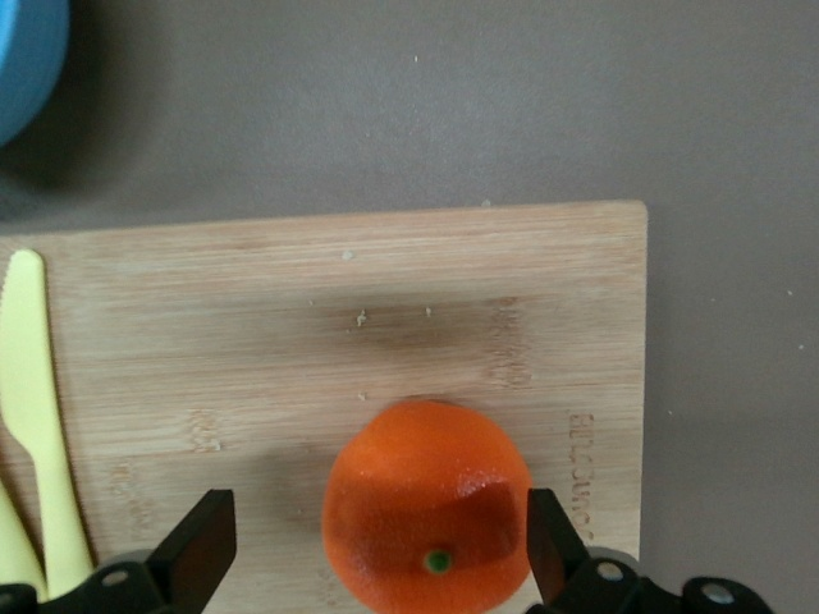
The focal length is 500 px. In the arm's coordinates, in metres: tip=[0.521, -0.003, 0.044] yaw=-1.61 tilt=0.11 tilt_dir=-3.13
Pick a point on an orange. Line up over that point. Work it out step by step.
Orange: pixel (425, 511)
Where the gripper would land: (382, 499)
Offset right in the image ≈ 0.014 m
Offset up in the image ≈ 0.005 m (measured in the arm's xy plane; from this camera angle, the point appears below the landing spot)
Image right, in the arm's axes = (cos(yaw), sin(yaw)) = (cos(-1.61), sin(-1.61)) = (-0.039, -0.999)
Image up, in the arm's axes = (-sin(yaw), cos(yaw)) = (0.999, -0.039)
Move = offset right * image right + offset up * image up = 0.014 * (-0.039, -0.999) + 0.005 * (0.999, -0.039) = (0.004, -0.014) m
Goal = tip + move = (0.521, -0.003) + (0.004, -0.014) = (0.525, -0.017) m
Length of the move = sqrt(0.004^2 + (-0.014)^2) = 0.015 m
Already lined up (within 0.02 m)? 0.015 < 0.02, so yes
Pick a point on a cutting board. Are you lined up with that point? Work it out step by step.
Cutting board: pixel (228, 351)
Where the gripper would land: (382, 499)
Offset right in the image ≈ -0.061 m
Offset up in the image ≈ 0.042 m
Image right, in the arm's axes = (cos(yaw), sin(yaw)) = (cos(-1.61), sin(-1.61)) = (-0.039, -0.999)
Image up, in the arm's axes = (-sin(yaw), cos(yaw)) = (0.999, -0.039)
Move = offset right * image right + offset up * image up = -0.061 * (-0.039, -0.999) + 0.042 * (0.999, -0.039) = (0.044, 0.059) m
Goal = tip + move = (0.521, -0.003) + (0.044, 0.059) = (0.565, 0.056) m
Length of the move = sqrt(0.044^2 + 0.059^2) = 0.074 m
Lined up (within 0.02 m)? 0.074 >= 0.02, so no
